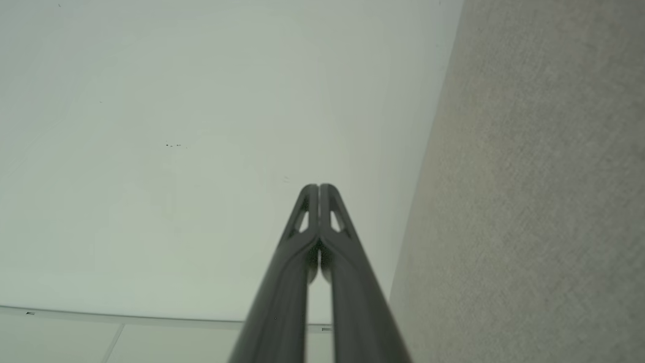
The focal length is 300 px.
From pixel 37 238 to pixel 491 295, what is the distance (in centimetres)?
96.4

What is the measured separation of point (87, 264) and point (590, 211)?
3.227 ft

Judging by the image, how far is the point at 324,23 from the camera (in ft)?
1.64

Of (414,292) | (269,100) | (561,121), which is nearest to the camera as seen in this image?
(561,121)

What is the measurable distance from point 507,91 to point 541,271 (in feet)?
0.40

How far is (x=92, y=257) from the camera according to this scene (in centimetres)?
74.1

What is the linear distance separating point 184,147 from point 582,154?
609 millimetres

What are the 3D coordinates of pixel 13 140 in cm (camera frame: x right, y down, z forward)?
(-63.5, -8.3, 57.5)

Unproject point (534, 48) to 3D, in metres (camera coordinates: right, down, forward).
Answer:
(0.131, -0.082, 0.180)

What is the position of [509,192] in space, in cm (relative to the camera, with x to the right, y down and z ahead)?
(12.9, 0.7, 20.6)

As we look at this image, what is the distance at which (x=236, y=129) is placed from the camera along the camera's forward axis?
579 mm

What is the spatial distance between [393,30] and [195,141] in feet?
1.39

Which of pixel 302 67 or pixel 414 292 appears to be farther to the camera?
pixel 302 67

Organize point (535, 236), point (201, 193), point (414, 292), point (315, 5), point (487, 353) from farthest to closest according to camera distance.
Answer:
point (201, 193) → point (315, 5) → point (414, 292) → point (487, 353) → point (535, 236)

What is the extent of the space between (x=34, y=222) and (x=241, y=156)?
550mm

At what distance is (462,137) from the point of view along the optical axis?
276mm

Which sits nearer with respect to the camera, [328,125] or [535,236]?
[535,236]

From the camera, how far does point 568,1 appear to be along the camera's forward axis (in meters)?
0.15

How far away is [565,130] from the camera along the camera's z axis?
159 millimetres

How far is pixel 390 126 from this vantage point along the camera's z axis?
58.5 cm

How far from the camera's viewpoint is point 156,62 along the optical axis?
52.0 cm

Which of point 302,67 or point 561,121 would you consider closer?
point 561,121

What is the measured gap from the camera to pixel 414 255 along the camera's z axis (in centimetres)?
43.3
